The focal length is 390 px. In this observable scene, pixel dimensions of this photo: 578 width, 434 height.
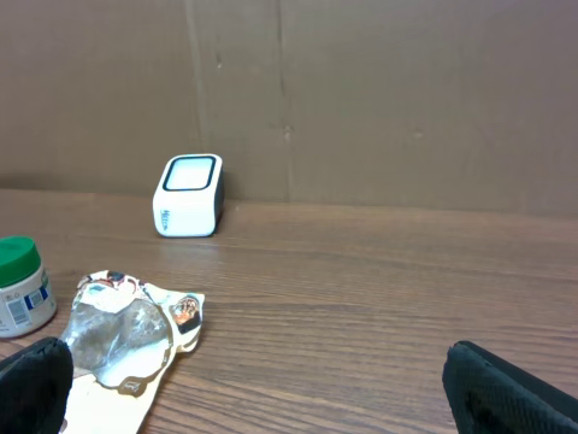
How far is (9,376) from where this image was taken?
6.9 centimetres

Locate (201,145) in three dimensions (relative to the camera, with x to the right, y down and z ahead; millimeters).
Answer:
(-151, -124, 665)

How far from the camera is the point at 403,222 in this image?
1.909 ft

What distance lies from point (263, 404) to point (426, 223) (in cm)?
37.7

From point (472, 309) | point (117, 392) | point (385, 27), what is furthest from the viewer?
point (385, 27)

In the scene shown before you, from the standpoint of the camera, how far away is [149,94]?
2.125 ft

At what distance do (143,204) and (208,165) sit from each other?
0.175 m

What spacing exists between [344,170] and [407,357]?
342mm

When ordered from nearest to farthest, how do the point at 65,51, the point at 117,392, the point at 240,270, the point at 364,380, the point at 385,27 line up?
the point at 117,392
the point at 364,380
the point at 240,270
the point at 385,27
the point at 65,51

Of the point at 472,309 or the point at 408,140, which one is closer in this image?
the point at 472,309

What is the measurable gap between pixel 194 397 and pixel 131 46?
0.555 m

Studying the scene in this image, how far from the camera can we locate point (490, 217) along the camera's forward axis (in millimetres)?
588

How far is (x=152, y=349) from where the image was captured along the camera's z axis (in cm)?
34.0

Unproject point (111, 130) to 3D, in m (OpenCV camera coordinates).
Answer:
(-0.328, -0.159, 0.697)

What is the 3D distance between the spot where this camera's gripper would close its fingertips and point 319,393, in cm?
24.6

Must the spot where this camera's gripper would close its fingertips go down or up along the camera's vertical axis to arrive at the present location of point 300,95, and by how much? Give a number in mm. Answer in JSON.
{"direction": "up", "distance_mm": 217}

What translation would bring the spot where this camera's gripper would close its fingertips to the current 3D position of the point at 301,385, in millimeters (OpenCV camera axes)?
(17, 103, 227)

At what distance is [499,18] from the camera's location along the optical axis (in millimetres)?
497

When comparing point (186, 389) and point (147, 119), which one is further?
point (147, 119)

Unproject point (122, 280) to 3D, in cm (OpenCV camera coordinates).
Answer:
(-16.8, 6.4, 38.1)

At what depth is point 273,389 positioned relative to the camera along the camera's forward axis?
31.7cm

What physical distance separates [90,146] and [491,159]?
0.686m

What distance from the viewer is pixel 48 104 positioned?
2.321 ft

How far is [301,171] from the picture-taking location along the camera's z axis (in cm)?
64.4

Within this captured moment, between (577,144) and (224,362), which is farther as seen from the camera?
(577,144)

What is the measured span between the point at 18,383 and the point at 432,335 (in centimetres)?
35.9

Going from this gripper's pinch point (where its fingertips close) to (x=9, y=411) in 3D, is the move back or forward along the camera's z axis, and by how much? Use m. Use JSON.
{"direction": "back", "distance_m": 0.025}
